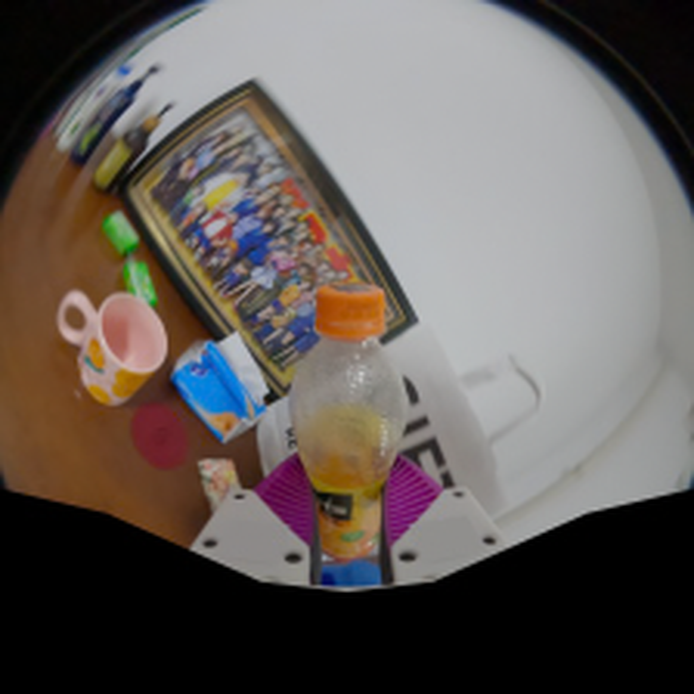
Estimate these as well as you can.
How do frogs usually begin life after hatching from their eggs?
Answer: Most frogs begin as tadpoles that live in water.
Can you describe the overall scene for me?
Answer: A gripper is holding a plastic drink bottle above a brown wooden surface with a mug, a carton and some small green items on it. A framed group picture and a white bag with dark lettering are also there, in front of a plain white wall. A couple of dark bottles stand toward the far end.
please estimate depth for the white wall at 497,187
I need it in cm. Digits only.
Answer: 46.3
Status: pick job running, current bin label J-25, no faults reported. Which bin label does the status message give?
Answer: The bin label is J-25.
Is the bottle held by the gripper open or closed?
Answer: It is closed, with its cap on.
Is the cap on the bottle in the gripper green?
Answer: No, it's orange.
